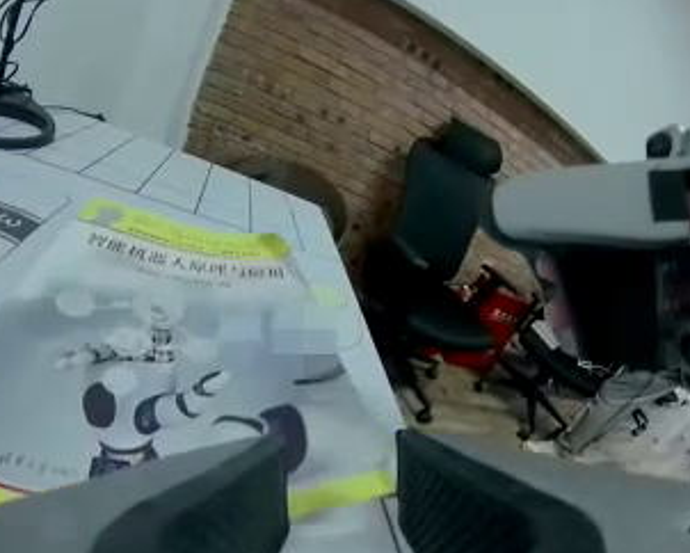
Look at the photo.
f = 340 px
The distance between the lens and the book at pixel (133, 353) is 17 cm.
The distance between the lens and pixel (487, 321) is 170 cm.
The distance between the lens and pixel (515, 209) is 12 cm.
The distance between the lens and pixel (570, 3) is 113 cm.
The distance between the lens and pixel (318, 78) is 131 cm.
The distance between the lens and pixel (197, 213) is 37 cm.
